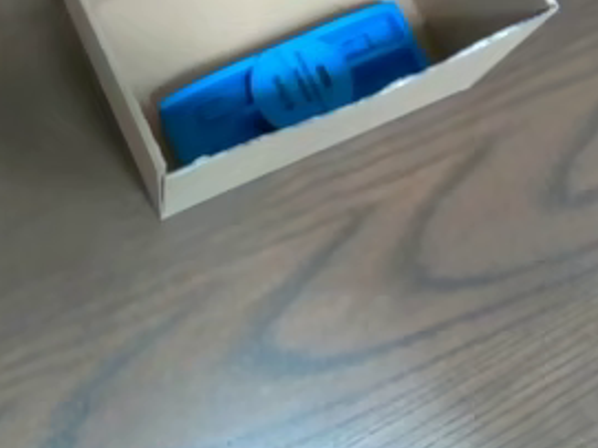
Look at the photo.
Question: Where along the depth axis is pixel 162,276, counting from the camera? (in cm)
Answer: 37.5

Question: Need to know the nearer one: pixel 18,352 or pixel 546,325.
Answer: pixel 18,352

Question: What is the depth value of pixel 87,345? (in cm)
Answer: 36.1

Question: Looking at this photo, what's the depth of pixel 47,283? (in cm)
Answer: 36.3

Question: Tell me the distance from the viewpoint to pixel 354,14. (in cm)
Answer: 39.5

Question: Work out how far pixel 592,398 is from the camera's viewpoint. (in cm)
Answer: 40.6

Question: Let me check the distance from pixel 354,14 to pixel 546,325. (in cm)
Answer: 19.8

